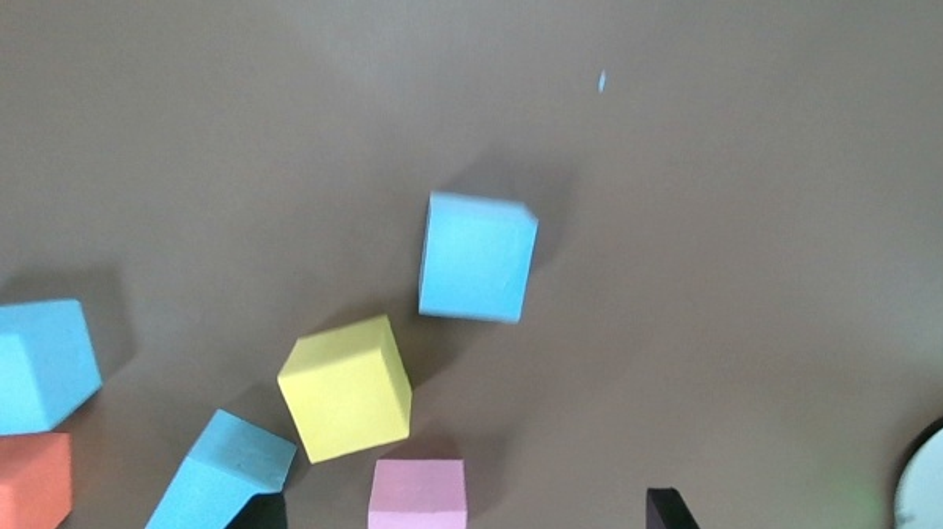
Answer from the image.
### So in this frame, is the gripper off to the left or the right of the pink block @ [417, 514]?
Right

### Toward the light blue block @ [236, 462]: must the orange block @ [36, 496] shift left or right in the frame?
Right

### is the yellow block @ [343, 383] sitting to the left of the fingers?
Yes

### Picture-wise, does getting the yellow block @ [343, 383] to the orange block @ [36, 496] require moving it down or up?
Down

